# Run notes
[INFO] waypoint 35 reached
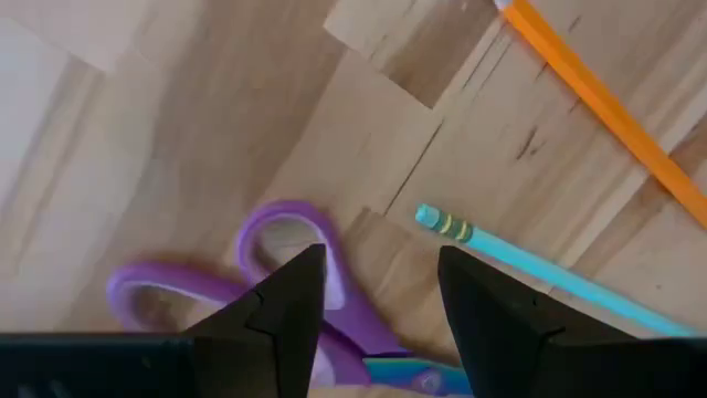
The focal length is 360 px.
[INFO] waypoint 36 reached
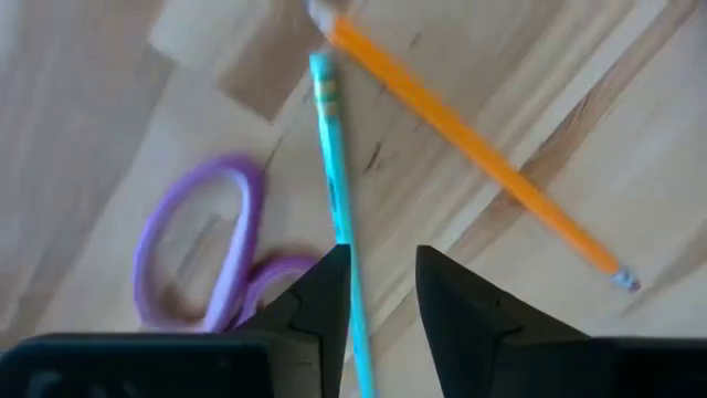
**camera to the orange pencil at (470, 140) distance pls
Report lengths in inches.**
Around 5.2 inches.

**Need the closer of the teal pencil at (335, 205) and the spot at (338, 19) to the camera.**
The spot at (338, 19).

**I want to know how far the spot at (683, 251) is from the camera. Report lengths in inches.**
Around 6.7 inches.

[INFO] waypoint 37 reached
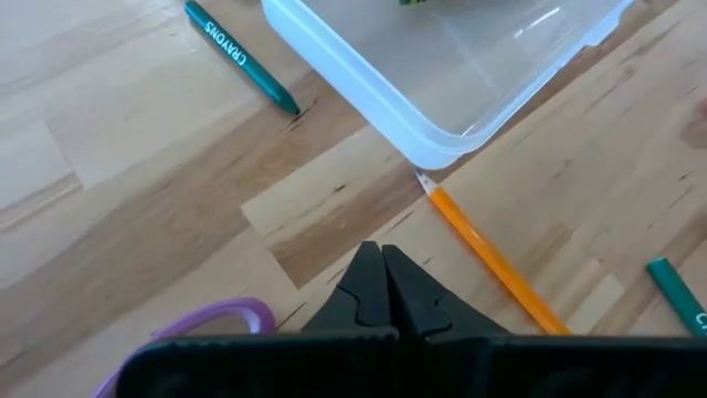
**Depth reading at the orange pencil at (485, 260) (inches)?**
Around 6.1 inches.

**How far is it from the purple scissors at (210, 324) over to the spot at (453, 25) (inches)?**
Around 7.8 inches.

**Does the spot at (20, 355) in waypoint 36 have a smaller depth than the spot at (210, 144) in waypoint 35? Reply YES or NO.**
YES.

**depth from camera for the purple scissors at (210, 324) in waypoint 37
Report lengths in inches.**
Around 5.3 inches.

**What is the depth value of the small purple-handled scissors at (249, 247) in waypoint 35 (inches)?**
Around 4.8 inches.

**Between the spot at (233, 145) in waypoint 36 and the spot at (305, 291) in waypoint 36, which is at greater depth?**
The spot at (233, 145) in waypoint 36.

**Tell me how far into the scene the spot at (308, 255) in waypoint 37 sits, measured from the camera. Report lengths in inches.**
Around 5.9 inches.

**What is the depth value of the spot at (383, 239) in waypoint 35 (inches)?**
Around 5.1 inches.

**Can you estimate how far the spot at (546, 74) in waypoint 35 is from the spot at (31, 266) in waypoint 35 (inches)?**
Around 7.2 inches.

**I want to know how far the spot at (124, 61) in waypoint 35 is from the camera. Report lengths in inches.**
Around 4.1 inches.

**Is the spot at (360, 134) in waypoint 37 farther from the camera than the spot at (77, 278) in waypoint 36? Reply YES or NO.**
YES.

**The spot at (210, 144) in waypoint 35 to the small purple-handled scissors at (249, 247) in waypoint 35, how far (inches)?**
Around 1.4 inches.

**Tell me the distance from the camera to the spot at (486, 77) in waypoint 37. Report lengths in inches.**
Around 7.7 inches.

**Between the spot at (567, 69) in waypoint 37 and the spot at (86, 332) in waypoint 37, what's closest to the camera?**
The spot at (86, 332) in waypoint 37.

